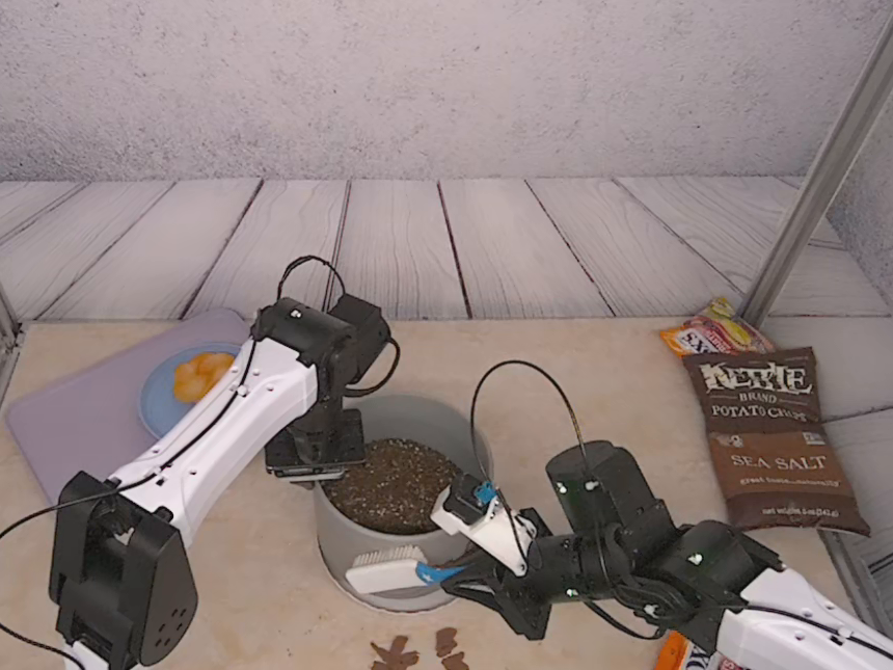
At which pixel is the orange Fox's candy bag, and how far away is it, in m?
(720, 331), 1.177 m
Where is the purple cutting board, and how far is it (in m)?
(73, 425), 1.124 m
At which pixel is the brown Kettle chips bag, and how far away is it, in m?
(774, 462), 1.034 m
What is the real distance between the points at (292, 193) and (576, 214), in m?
0.407
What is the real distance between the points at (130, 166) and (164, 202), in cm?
6.8
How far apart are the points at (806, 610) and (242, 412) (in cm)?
40.3
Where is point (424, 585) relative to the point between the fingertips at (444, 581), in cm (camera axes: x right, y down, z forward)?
-1.8, 0.8, 1.7
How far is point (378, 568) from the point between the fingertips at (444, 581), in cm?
8.5
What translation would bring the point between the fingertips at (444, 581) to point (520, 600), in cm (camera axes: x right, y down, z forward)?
5.1, -0.7, -9.3
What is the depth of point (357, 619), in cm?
92.2
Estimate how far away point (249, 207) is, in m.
1.114
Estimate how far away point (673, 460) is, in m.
1.067
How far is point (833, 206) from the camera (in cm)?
106.9
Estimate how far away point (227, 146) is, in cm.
104.4
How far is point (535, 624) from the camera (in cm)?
67.3
